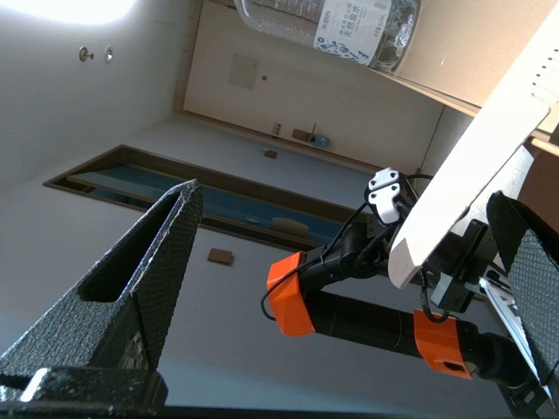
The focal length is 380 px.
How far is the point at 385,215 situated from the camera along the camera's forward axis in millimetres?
492

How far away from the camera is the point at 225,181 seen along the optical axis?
202.8 centimetres

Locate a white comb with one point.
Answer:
(498, 125)

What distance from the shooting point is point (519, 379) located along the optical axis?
0.586m

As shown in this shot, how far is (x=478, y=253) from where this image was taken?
1.472ft

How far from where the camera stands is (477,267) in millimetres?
450
